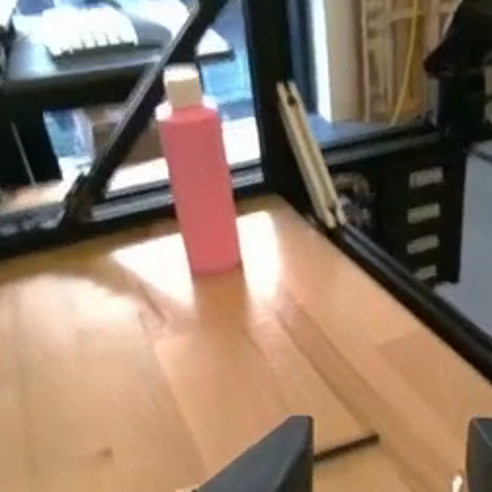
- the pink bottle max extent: 167 millimeters
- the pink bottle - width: 47 millimeters
